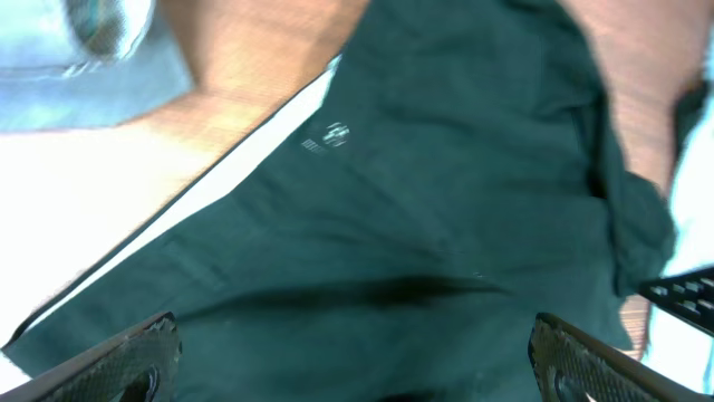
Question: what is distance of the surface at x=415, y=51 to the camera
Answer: 11 in

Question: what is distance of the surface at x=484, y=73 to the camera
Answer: 13 in

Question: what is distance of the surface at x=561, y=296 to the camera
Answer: 16 in

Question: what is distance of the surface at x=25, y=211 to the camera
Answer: 7 in

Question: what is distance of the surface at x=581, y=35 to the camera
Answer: 15 in

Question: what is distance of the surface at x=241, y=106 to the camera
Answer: 9 in

